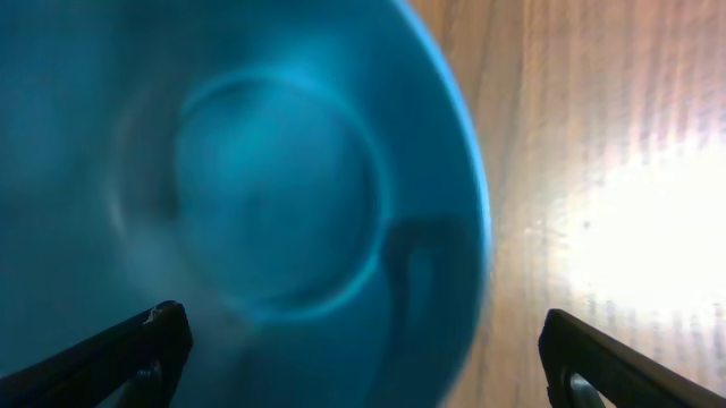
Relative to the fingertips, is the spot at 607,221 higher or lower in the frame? higher
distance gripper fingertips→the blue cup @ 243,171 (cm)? 8.8
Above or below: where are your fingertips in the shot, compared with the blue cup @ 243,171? below
